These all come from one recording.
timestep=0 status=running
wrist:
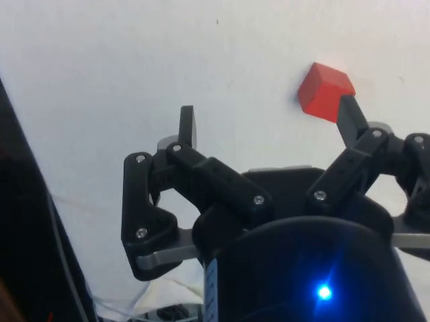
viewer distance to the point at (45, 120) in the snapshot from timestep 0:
58.7 cm
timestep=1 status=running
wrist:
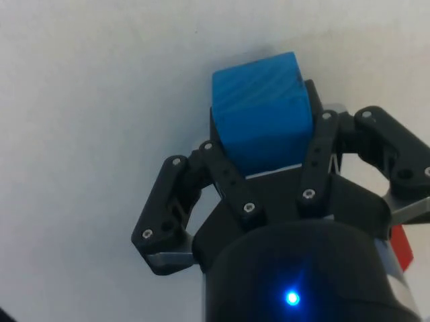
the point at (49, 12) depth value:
26.0 cm
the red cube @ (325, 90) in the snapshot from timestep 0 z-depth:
50.4 cm
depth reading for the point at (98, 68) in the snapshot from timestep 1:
28.4 cm
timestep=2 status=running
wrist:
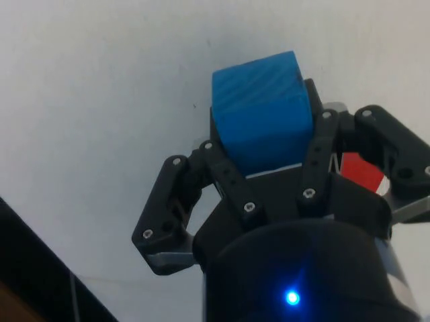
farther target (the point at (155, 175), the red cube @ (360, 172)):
The point at (155, 175)
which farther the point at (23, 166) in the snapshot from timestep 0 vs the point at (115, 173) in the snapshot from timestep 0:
The point at (23, 166) in the snapshot from timestep 0
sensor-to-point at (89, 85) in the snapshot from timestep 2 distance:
40.1 cm
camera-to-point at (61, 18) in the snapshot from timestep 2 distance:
35.7 cm
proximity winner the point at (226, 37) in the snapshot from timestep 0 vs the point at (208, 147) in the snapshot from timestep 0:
The point at (226, 37) in the snapshot from timestep 0
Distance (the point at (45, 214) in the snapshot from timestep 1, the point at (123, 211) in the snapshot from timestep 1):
7.4 cm
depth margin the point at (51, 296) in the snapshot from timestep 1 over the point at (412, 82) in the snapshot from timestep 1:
19.3 cm
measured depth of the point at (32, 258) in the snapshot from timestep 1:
42.8 cm
